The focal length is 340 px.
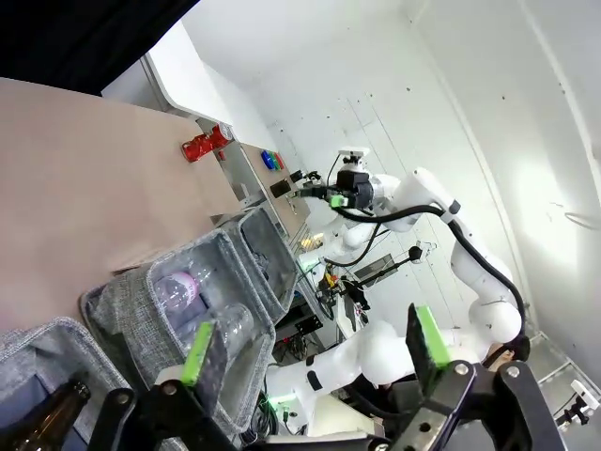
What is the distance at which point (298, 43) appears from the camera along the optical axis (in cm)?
292.3

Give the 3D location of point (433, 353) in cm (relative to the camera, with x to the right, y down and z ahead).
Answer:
(4.7, 4.4, 11.1)

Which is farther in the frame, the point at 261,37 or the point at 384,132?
the point at 384,132

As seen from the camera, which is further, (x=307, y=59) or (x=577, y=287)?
(x=307, y=59)

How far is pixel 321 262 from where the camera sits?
2.01 metres

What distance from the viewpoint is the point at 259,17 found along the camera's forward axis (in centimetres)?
227.2

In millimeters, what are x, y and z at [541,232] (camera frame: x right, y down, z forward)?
(2160, 16, 2533)

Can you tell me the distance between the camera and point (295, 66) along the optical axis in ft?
10.68

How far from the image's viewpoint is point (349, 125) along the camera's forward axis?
3330 millimetres

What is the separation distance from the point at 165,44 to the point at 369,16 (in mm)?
2642

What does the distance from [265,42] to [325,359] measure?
272.3cm

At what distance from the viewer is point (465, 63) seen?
2481 millimetres

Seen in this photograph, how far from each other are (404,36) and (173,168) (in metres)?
3.28

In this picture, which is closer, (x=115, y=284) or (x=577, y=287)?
(x=115, y=284)

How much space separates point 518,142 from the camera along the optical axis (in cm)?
230.9

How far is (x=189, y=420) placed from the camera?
9.0 centimetres

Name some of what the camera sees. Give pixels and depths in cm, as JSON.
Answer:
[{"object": "red can", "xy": [202, 145], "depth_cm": 79.1}]

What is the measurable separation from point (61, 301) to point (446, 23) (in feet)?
10.34
